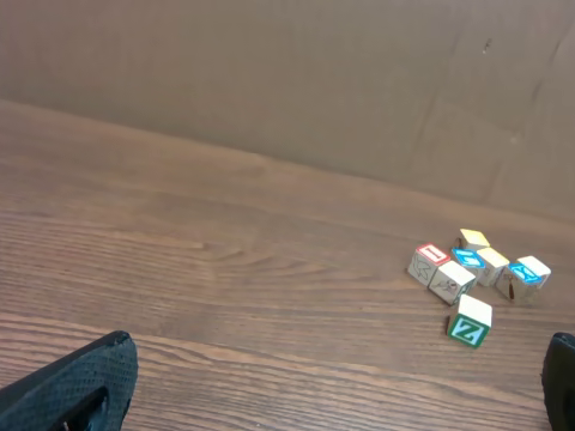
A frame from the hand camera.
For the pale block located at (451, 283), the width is 1.3 in.
